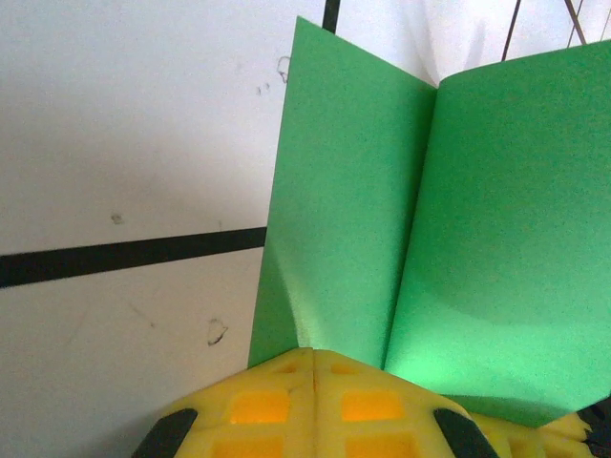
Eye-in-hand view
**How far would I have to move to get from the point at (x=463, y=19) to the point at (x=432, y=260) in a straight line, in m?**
0.069 metres

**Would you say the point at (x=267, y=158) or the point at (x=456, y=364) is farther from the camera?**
The point at (x=456, y=364)

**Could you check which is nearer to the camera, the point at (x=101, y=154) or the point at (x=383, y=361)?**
The point at (x=101, y=154)

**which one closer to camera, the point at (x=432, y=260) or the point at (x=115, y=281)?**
The point at (x=115, y=281)

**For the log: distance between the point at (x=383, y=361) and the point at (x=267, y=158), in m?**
0.092 metres

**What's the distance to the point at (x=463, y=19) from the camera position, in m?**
0.106 metres

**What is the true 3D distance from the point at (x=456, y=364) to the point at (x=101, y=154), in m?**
0.103 metres

